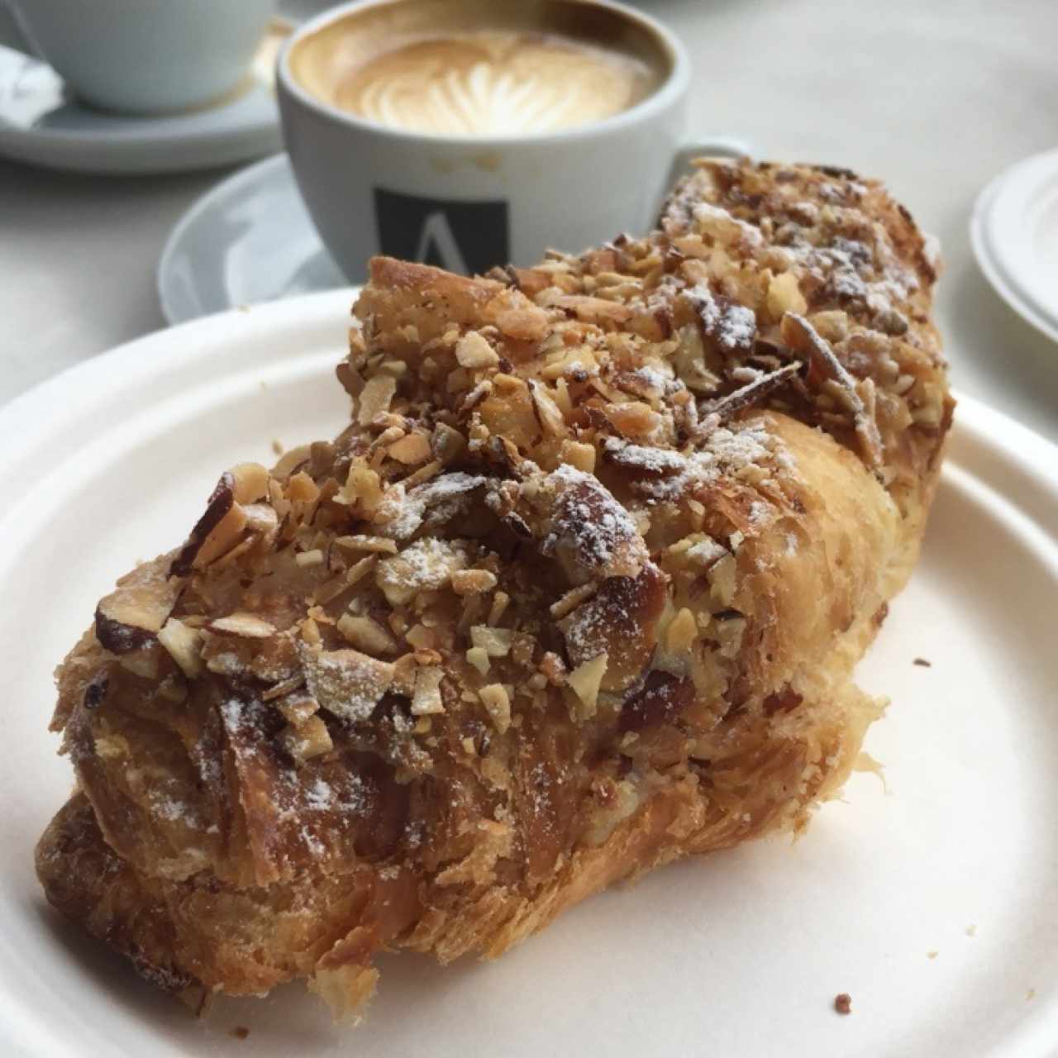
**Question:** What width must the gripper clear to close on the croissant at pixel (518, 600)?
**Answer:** 8.8 cm

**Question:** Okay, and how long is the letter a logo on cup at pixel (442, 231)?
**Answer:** 2.9 cm

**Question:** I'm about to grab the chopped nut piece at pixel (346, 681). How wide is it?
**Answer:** 0.9 cm

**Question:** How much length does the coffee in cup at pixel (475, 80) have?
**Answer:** 8.2 cm

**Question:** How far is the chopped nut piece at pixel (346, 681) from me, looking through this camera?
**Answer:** 27.2 cm

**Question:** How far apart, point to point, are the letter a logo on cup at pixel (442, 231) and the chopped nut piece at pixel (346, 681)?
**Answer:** 17.1 cm

